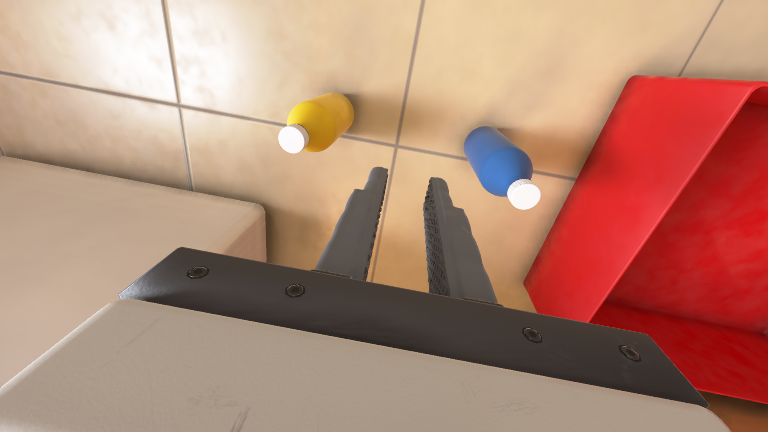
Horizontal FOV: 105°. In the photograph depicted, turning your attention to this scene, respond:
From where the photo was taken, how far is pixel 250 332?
0.194 ft

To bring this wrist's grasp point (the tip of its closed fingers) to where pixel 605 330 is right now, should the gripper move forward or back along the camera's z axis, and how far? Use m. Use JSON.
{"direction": "back", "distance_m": 0.129}

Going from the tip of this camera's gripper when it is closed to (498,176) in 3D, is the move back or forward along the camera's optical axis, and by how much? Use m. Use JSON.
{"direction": "forward", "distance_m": 0.168}

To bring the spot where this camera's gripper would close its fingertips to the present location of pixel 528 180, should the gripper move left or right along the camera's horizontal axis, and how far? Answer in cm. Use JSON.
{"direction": "right", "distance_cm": 14.7}

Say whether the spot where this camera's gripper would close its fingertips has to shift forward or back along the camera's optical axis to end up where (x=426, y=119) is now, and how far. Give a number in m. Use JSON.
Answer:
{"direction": "forward", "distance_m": 0.327}

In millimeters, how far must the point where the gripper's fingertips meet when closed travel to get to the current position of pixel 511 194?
182

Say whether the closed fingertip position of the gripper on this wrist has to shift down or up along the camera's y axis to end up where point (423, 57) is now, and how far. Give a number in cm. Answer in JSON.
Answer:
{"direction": "up", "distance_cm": 24.2}

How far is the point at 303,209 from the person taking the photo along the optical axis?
641 millimetres

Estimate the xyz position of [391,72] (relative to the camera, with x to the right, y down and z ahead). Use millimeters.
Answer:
(13, -243, 505)

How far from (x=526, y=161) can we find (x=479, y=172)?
60 millimetres

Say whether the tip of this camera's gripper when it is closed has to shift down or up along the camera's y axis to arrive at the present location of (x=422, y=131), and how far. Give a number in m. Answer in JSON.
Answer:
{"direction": "up", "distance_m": 0.136}

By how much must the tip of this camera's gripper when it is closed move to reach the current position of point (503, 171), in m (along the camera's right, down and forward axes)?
(0.133, -0.036, 0.163)

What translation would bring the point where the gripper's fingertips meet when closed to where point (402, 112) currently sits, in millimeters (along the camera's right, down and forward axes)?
(18, -166, 326)

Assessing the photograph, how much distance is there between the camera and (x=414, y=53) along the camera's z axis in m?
0.49

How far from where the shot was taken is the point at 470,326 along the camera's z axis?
7.1 cm

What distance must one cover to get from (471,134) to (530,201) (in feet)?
0.73

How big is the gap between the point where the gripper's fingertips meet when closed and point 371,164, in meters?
0.39

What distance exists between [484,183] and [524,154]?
0.200 ft

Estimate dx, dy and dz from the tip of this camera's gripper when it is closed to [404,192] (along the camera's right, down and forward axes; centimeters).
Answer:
(2.6, -2.8, 39.5)

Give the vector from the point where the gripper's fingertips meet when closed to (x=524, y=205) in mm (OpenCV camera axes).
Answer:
(144, 7, 130)
